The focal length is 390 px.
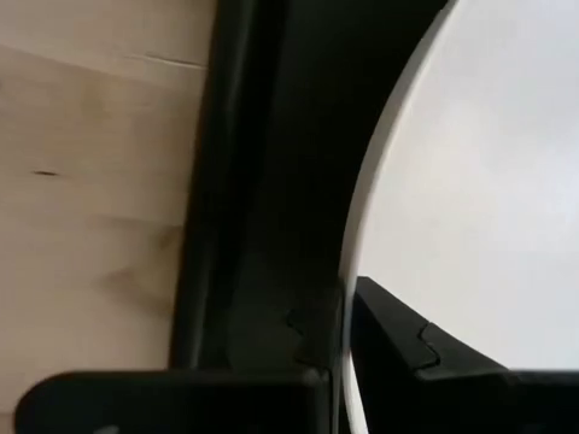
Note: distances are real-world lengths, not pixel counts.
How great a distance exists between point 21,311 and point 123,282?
0.04 meters

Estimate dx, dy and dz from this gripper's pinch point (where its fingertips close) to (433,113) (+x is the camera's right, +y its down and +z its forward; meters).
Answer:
(0.033, -0.055, 0.020)

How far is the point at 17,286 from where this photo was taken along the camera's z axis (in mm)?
144

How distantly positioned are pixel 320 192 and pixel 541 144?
91mm

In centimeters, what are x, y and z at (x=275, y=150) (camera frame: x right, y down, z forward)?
(-0.5, -2.5, 14.9)

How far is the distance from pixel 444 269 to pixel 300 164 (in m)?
0.07

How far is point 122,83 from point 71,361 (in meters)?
0.11

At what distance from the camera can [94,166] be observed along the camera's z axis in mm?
136

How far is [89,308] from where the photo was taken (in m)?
0.15

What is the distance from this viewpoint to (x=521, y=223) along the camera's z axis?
0.529 feet

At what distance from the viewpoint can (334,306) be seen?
8.1 cm

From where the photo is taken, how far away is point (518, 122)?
0.473ft

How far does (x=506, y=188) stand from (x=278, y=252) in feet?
0.32

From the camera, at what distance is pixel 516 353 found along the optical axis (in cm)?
17.4

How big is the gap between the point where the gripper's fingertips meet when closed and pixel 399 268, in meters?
0.04

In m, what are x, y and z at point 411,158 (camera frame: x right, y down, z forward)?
(0.042, -0.020, 0.132)

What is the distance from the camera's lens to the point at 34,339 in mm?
150

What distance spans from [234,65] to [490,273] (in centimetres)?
13.2

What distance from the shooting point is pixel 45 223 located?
14.0 cm

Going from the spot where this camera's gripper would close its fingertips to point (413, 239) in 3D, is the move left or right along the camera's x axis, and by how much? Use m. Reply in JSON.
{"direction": "right", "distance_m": 0.030}

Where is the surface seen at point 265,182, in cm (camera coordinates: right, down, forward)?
(-0.9, -1.3, 15.2)

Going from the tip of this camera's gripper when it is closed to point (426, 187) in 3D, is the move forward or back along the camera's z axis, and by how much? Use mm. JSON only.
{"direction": "forward", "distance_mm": 30}
